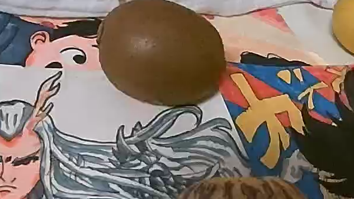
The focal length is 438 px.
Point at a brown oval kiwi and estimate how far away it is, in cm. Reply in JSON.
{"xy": [160, 51], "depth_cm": 19.7}
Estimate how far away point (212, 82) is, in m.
0.220
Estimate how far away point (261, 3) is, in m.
0.313
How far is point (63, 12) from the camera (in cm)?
23.2
